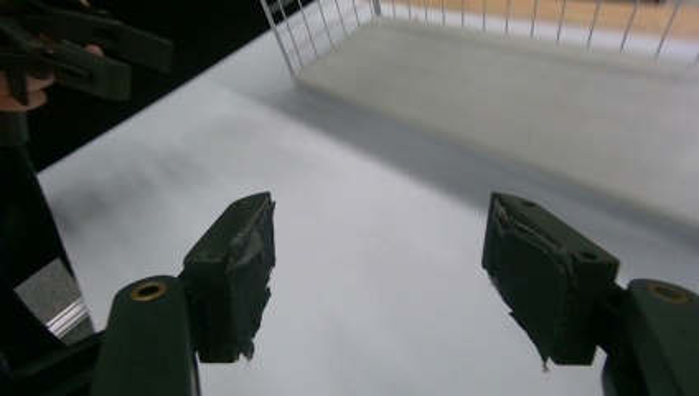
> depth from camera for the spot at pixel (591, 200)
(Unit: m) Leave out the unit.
0.23
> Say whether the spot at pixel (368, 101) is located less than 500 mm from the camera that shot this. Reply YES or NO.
YES
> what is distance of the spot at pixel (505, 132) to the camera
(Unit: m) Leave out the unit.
0.28
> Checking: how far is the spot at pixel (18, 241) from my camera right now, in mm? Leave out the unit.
355
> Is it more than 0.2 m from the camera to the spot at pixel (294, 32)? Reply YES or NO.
YES
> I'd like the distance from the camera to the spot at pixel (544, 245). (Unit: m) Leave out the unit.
0.07
